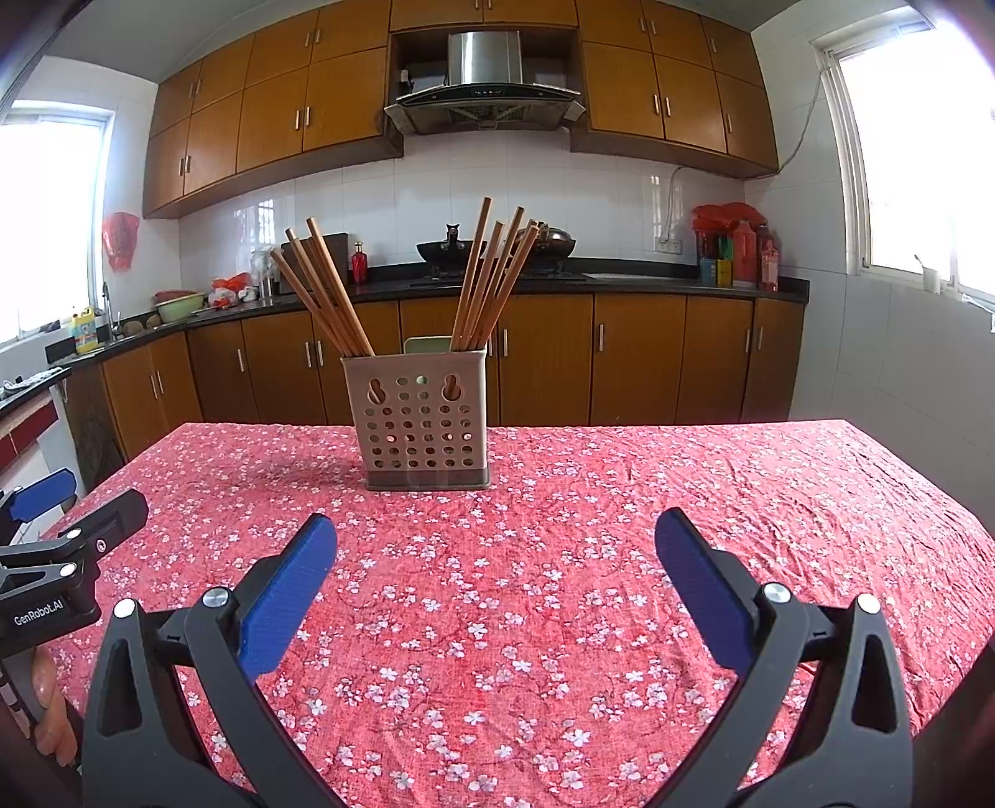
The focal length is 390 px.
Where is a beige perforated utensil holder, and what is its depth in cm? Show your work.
Pixel: (420, 408)
Edge pixels: (355, 423), (485, 419)
Size in the image = sqrt((485 - 355)**2 + (423 - 419)**2) = 130 px
Real size ~ 12.7 cm
Distance = focal length * real size / size in the image = 390 * 12.7 / 130 = 38.1 cm
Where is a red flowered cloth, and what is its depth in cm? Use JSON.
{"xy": [499, 646], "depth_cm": 20.9}
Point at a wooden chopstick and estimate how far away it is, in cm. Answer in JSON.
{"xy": [343, 301], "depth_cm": 29.5}
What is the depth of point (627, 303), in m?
1.44
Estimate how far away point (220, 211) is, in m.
1.72
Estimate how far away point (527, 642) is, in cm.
21.1
